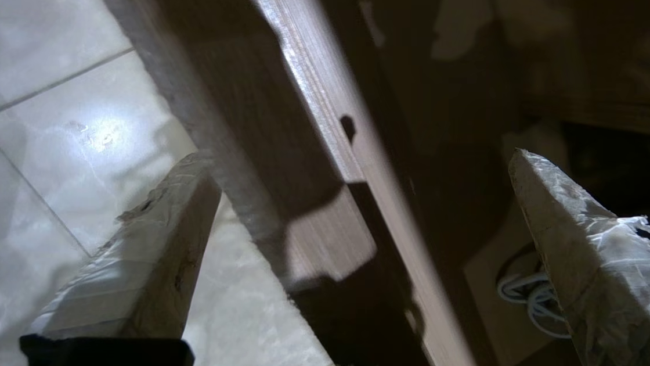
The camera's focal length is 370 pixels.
The spot at pixel (1, 348) farther than the spot at pixel (53, 93) by?
Something like 5.9 centimetres.
Which is at a greater distance from the camera, the spot at pixel (230, 322) or the spot at pixel (92, 89)?
The spot at pixel (230, 322) is further away.
What's the as-the-crow-flies distance from the spot at pixel (28, 313) to the spot at pixel (1, 348)?
Looks like 5.1 centimetres.
